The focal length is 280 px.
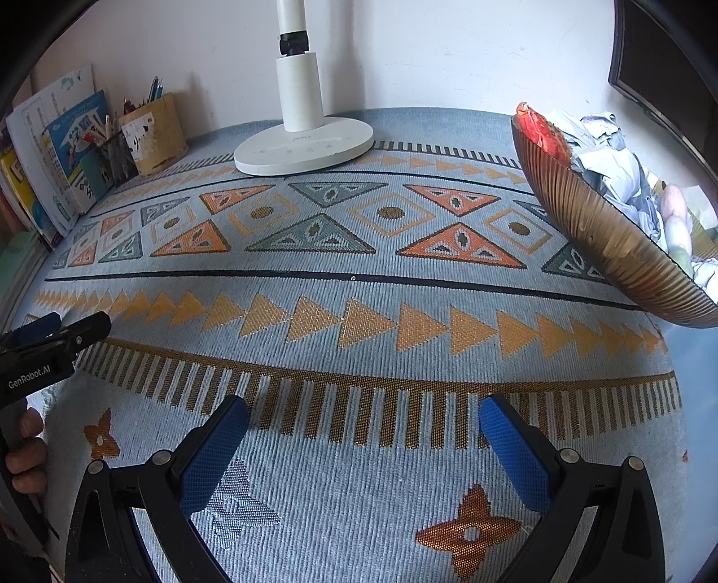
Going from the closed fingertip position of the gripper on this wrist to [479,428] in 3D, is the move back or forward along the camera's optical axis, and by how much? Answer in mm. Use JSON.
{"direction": "back", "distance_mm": 24}

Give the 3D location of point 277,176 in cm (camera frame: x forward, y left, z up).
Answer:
(22.9, 8.1, 13.4)

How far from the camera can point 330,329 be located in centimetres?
13.5

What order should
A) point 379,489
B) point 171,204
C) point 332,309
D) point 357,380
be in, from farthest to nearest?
point 171,204
point 332,309
point 357,380
point 379,489

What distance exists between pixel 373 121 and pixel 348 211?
21.3cm

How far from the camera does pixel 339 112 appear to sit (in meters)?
0.305

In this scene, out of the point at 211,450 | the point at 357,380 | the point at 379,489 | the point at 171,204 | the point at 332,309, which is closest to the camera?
the point at 211,450

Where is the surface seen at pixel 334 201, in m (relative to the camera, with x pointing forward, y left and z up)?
(0.198, 0.021, 0.089)

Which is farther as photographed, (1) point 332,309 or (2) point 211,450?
(1) point 332,309

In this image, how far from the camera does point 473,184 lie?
214 mm

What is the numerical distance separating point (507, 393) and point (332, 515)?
0.093 metres

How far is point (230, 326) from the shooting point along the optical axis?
13.7 centimetres

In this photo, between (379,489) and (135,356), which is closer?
(379,489)

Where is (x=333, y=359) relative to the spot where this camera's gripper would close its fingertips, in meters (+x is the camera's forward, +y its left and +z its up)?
(-0.003, 0.015, 0.017)

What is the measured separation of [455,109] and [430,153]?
0.120 m

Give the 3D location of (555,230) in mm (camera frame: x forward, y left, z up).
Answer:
(182, -161, 73)

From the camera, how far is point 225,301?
14.7 centimetres

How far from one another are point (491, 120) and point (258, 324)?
37.5cm

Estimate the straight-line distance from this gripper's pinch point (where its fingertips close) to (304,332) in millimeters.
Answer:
42

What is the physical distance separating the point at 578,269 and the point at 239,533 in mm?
257

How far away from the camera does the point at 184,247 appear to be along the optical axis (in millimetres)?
179

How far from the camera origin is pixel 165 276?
16.3 cm

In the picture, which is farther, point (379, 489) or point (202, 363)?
point (202, 363)

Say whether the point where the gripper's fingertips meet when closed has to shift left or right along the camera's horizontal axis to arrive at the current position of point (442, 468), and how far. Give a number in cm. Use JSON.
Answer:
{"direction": "right", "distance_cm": 3.1}

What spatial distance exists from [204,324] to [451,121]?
1.193 feet

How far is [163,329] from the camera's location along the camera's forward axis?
13.7 cm

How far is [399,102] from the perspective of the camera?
285mm
